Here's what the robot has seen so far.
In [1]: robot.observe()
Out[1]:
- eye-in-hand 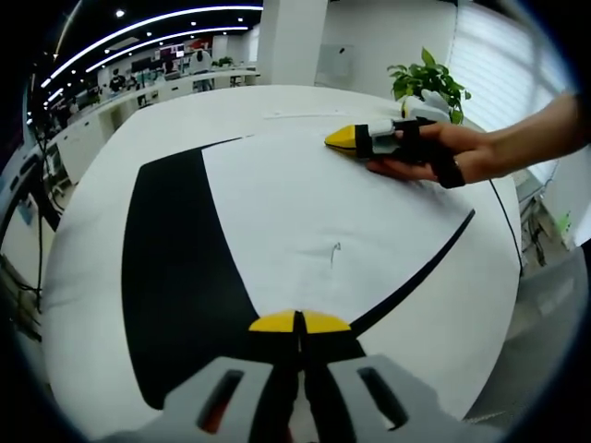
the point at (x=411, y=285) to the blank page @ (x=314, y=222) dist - 107mm.
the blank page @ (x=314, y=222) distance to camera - 179mm.
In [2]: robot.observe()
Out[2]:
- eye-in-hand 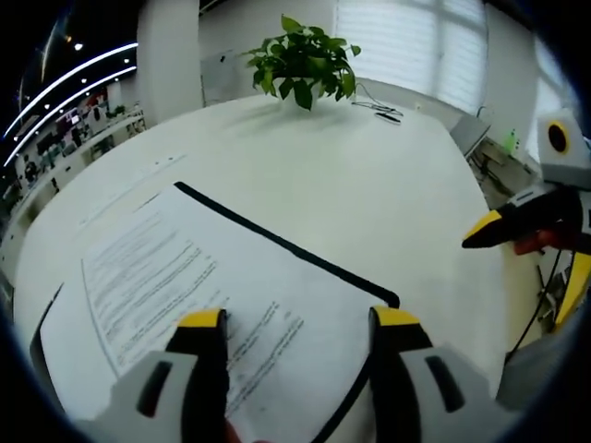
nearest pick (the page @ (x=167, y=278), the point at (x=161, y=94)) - The page @ (x=167, y=278).
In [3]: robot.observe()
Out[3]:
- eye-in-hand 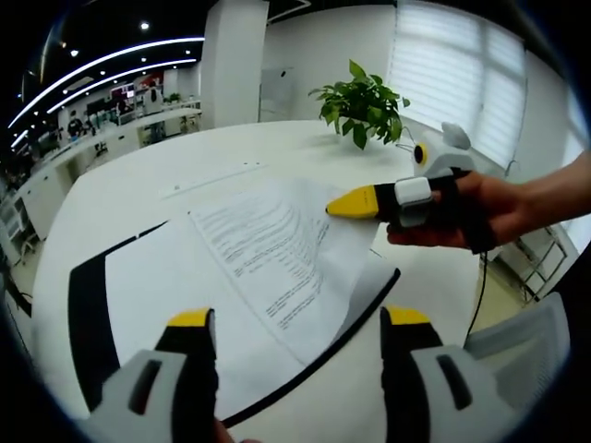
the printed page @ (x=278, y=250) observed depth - 264mm.
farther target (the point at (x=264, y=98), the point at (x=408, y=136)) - The point at (x=264, y=98).
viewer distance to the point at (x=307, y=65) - 2277mm.
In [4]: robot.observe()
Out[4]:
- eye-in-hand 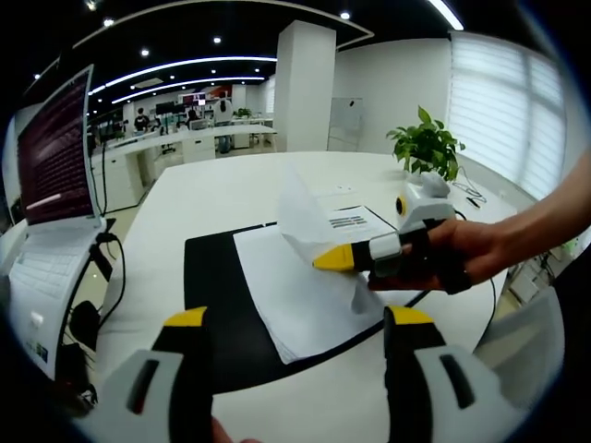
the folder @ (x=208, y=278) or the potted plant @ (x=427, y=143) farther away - The potted plant.
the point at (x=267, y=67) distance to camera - 5336mm.
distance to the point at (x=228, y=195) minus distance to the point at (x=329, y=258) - 361mm.
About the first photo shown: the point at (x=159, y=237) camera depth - 151mm.
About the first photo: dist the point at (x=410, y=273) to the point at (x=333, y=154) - 199mm.
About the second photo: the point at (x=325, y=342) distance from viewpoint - 106mm.
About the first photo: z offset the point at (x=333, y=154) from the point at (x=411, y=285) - 129mm.
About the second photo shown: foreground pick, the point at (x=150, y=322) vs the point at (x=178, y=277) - The point at (x=150, y=322).
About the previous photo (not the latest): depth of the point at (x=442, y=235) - 165mm.
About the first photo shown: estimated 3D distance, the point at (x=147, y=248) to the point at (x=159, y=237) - 17mm.
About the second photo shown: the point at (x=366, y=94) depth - 1723mm.
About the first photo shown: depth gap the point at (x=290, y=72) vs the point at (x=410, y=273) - 2045mm.
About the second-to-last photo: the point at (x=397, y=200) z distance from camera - 155mm.
